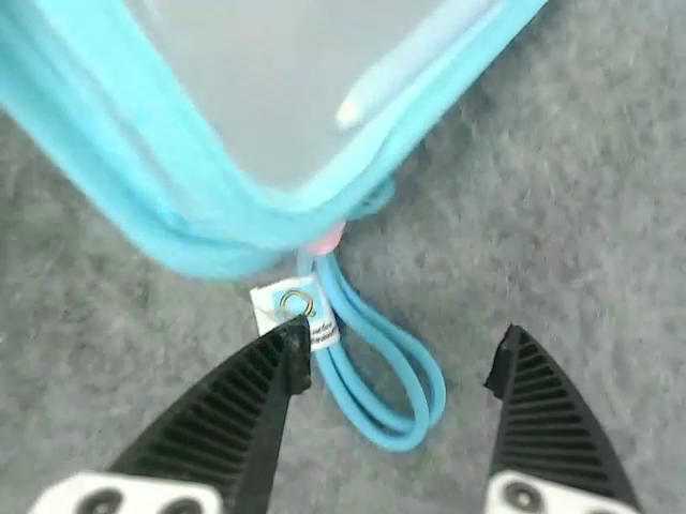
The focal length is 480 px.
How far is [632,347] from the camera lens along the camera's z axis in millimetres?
215

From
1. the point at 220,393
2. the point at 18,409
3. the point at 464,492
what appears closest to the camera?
the point at 220,393

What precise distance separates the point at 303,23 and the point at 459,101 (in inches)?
2.66

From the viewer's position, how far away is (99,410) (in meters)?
0.173

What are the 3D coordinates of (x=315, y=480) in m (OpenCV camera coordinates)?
(-0.015, 0.087, 0.190)

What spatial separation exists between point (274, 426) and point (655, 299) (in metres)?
0.191

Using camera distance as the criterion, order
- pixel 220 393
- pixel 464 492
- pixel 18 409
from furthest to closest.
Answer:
pixel 464 492, pixel 18 409, pixel 220 393

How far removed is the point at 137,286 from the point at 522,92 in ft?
0.557

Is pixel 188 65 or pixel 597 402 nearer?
pixel 188 65

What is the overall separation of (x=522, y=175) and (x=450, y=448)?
0.117m

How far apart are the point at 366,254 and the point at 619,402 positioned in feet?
0.433

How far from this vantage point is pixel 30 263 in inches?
6.56

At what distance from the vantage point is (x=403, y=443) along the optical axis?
0.190 m

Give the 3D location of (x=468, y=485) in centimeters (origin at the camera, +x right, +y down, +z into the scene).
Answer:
(4.8, 9.5, 20.1)

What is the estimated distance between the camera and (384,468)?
0.195 m

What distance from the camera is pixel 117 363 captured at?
0.174m

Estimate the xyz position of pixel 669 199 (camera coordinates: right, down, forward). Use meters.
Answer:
(0.143, -0.026, 0.219)

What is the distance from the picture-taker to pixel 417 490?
0.197 m

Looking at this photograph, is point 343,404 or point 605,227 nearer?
point 343,404

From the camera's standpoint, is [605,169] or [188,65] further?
[605,169]

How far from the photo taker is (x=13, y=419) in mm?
168

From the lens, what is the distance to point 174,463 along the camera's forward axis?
0.082 metres

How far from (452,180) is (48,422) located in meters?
0.175
